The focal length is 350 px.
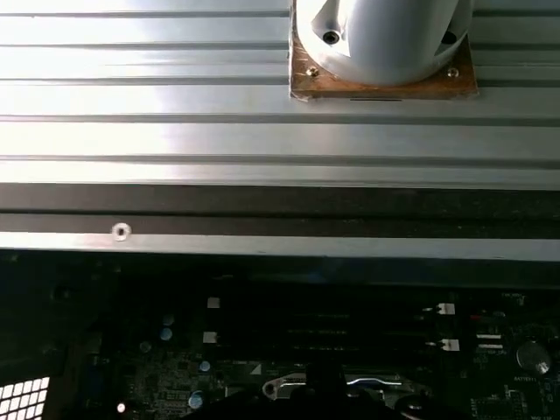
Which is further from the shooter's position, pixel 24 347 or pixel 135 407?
pixel 135 407

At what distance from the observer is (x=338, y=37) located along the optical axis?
28.0 cm

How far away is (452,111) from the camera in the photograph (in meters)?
0.29

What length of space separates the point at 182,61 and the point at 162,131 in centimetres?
7.4

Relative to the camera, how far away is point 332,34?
281 millimetres

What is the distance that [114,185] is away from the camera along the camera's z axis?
94 millimetres

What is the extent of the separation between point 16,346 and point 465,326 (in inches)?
9.41

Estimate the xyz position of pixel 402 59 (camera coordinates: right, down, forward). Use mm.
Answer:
(96, -120, 271)

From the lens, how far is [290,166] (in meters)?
0.28

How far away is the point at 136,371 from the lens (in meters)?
0.22

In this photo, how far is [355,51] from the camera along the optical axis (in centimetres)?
27.1

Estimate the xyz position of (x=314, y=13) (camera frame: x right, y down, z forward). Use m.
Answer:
(0.027, -0.159, 0.276)

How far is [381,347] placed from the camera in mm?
216

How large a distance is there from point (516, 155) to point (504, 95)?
0.186ft

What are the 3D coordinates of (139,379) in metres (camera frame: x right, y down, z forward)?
(-0.088, 0.104, 0.216)

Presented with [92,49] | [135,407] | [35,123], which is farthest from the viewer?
[92,49]

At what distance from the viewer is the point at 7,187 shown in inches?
3.74

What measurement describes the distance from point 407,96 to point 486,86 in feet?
0.24

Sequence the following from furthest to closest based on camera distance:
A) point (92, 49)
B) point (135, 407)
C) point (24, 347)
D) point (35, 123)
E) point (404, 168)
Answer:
point (92, 49) > point (35, 123) > point (404, 168) > point (135, 407) > point (24, 347)

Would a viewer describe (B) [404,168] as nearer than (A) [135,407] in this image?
No

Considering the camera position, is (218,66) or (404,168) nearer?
(404,168)

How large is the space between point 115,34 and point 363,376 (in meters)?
0.36

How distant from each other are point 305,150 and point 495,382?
205 millimetres
